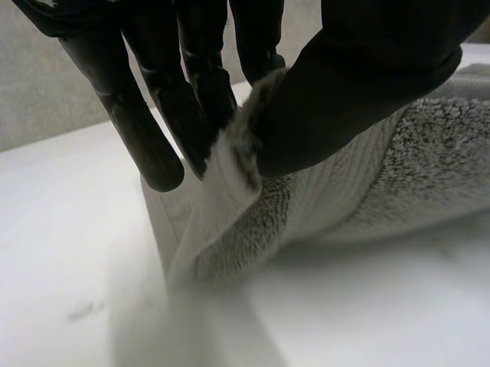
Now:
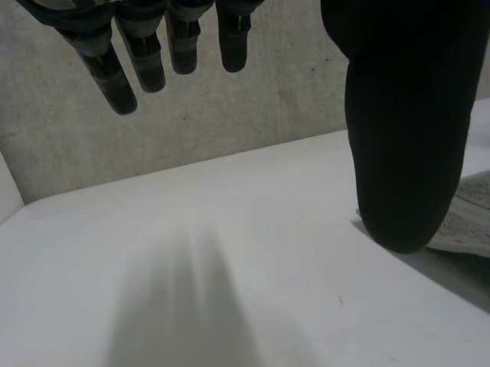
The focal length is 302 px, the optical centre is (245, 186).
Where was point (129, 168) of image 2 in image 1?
[58, 126]
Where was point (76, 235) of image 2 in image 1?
[21, 191]
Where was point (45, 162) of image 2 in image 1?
out of view
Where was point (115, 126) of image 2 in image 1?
[36, 84]
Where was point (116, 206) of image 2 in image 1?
[53, 162]
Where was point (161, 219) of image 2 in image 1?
[98, 170]
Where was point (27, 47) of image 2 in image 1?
out of view
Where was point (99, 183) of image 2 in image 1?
[30, 143]
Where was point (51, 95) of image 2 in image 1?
out of view
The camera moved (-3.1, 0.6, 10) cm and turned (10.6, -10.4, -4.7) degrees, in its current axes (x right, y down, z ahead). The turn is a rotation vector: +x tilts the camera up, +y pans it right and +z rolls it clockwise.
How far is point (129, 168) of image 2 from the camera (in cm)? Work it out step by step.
In image 1: (58, 126)
Lens distortion: small
With the camera's turn undone = (58, 126) rotated by (-10.6, 10.4, 4.7) degrees = (133, 174)
Parallax in y = 174 - 168 = 6 px, too small to triangulate
Depth by eye: about 64.9 cm
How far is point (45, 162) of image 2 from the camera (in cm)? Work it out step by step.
In image 1: out of view, so can't triangulate
Depth by eye: about 60.5 cm
